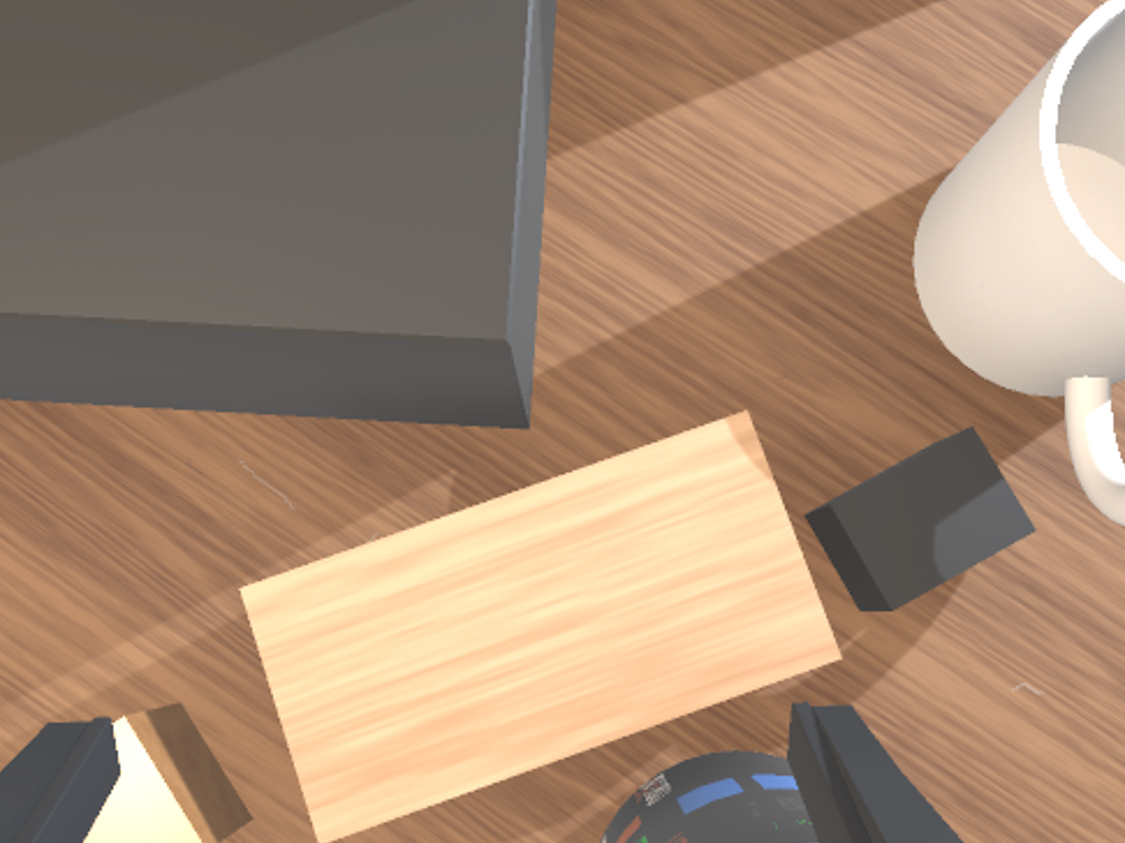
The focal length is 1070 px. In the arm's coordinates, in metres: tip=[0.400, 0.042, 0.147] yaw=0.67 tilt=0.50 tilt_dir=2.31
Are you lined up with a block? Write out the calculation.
Block: at (535, 626)
Spot straight below the gripper: (498, 688)
Offset right in the picture ≈ 0.008 m
Offset up in the picture ≈ 0.014 m
Picture right, in the arm's axes = (cos(yaw), sin(yaw)) = (cos(0.67), sin(0.67)) = (0.784, 0.621)
Picture up, in the arm's axes = (-sin(yaw), cos(yaw)) = (-0.621, 0.784)
Move = offset right × picture right + offset up × picture up = 0.008 × (0.784, 0.621) + 0.014 × (-0.621, 0.784) = (-0.002, 0.016) m
New position = tip + move = (0.400, 0.042) + (-0.002, 0.016) = (0.398, 0.058) m
Length of the move = √((-0.002)² + 0.016²) = 0.016 m
Lined up (within 0.02 m)? 0.016 < 0.02, so yes
